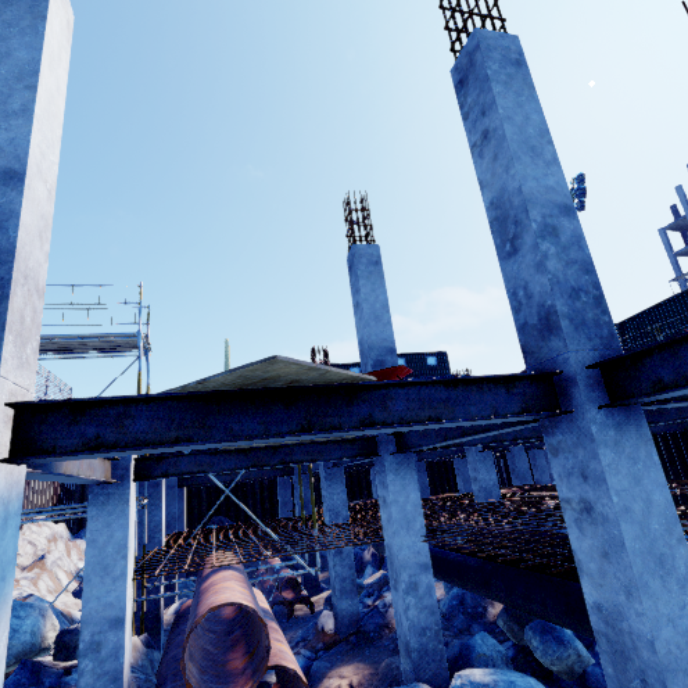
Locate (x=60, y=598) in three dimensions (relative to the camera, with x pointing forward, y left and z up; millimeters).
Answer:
(15020, 9586, -8567)

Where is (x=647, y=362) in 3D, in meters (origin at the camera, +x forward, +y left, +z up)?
(3.64, -2.43, -0.14)

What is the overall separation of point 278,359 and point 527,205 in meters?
3.26

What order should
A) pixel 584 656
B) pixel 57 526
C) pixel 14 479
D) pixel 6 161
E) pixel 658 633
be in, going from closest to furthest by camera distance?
pixel 14 479
pixel 6 161
pixel 658 633
pixel 584 656
pixel 57 526

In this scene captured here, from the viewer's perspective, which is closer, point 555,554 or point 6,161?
point 6,161

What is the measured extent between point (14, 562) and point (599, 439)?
177 inches

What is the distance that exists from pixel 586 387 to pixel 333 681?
9.40 metres

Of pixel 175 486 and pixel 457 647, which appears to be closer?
pixel 457 647

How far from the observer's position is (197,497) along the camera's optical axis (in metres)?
25.3

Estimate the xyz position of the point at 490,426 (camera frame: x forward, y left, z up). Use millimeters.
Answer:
(5682, -1835, -1029)

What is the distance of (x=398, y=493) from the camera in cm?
832

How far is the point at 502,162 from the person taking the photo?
4.80m

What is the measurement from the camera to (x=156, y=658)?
10.1 meters

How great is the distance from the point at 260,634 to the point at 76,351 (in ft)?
27.9

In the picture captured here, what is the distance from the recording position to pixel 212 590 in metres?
7.86

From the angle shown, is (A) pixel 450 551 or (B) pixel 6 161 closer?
(B) pixel 6 161

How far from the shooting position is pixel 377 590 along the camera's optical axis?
1489 centimetres

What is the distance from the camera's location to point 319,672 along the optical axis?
1075cm

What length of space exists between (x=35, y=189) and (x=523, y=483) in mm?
21056

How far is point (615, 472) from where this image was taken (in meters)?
3.78

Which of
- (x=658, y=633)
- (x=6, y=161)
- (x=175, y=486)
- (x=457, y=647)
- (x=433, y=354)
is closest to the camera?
(x=6, y=161)

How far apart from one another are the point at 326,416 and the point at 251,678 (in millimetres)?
5642

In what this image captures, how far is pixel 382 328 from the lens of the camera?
9.29 metres
